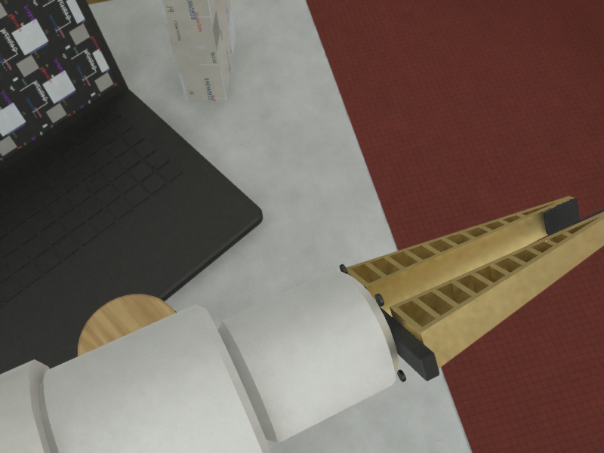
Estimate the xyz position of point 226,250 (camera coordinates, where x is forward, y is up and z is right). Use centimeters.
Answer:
(57.8, -2.1, -6.7)

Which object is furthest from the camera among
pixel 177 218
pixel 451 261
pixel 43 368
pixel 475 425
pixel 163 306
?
pixel 475 425

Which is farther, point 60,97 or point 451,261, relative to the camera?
point 60,97

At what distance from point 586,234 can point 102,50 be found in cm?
49.8

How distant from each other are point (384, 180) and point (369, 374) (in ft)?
3.872

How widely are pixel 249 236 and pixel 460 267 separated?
12.57 inches

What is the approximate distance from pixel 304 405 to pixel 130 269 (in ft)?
1.168

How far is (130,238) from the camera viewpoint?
57.6cm

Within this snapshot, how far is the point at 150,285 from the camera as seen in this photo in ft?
1.816

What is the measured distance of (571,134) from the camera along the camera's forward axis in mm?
1456

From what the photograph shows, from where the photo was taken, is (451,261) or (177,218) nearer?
(451,261)

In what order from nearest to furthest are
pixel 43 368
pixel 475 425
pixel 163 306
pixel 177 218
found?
pixel 43 368 < pixel 163 306 < pixel 177 218 < pixel 475 425

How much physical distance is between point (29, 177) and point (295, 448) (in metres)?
0.347

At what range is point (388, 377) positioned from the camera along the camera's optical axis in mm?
250

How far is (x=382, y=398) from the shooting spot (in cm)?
51.3

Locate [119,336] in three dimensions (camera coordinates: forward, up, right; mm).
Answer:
(417, -70, -115)

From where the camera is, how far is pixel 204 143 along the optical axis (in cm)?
64.3

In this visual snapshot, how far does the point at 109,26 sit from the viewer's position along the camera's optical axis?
727 mm

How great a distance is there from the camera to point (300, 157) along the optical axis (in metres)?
0.631

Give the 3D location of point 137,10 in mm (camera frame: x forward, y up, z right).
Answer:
(738, 241, -184)

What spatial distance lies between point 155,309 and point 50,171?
0.843ft

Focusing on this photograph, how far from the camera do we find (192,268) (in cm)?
56.1

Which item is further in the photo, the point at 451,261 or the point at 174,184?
the point at 174,184
